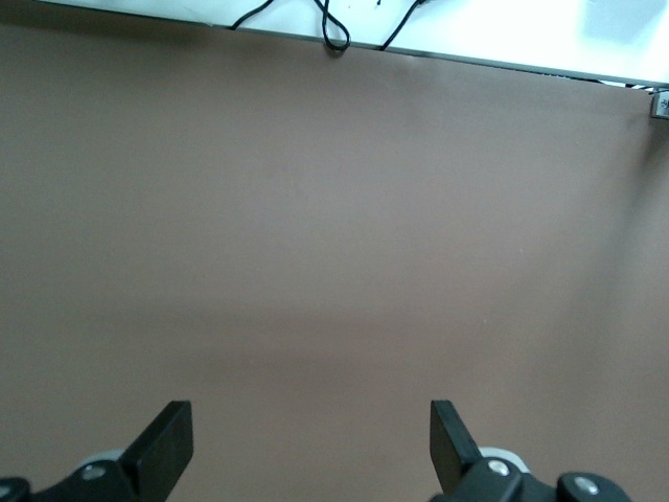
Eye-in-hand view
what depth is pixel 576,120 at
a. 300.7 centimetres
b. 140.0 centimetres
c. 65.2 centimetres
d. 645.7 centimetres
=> c
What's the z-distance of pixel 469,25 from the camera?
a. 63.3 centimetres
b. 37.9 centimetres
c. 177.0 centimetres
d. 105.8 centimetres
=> a
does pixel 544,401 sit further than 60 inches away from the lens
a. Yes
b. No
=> b
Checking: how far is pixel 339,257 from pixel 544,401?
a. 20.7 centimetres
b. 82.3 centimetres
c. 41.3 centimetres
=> c
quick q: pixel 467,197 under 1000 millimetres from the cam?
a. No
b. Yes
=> b
